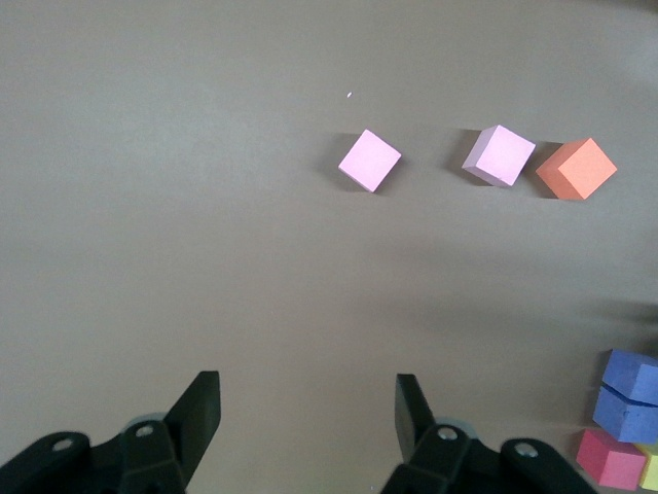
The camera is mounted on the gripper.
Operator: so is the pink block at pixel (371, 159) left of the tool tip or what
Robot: no
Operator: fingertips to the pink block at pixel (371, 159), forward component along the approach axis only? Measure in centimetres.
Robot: approximately 39.1 cm
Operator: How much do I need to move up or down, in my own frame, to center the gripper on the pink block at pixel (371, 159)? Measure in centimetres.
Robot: up by 15.4 cm
